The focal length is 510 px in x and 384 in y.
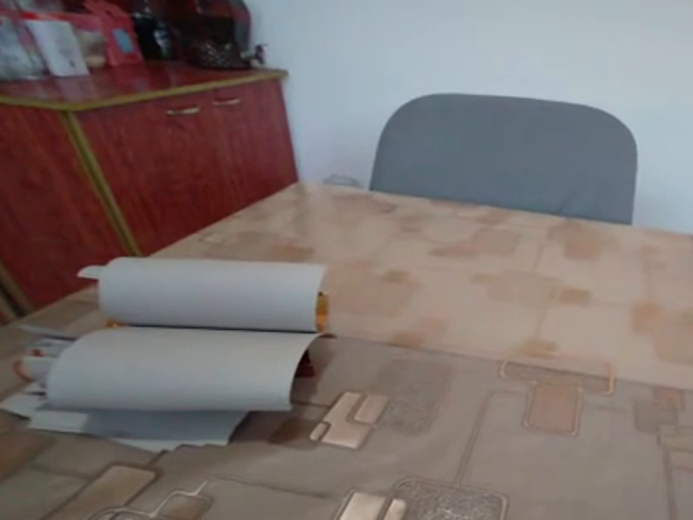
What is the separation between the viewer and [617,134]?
0.737 m

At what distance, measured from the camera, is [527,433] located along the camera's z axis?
0.309 metres

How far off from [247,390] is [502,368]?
190mm

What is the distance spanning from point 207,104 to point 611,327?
137.6cm

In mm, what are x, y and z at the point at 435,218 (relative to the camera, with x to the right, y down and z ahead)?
(118, -73, 687)

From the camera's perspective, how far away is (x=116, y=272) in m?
0.358

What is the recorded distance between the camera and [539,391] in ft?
1.141

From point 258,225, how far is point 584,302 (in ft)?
1.301

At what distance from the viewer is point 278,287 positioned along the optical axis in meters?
0.337

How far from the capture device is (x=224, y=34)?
5.489 ft

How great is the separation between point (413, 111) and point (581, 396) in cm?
66.2

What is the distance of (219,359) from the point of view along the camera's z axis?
312 mm

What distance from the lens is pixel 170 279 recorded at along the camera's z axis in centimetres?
34.8

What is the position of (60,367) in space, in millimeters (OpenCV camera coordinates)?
(-145, 79, 323)

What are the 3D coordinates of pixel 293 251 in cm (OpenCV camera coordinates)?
(-5.0, -1.0, 59.4)

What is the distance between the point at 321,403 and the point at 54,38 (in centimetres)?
143.4

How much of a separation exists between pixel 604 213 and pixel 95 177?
3.452 feet

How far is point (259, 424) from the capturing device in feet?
1.147
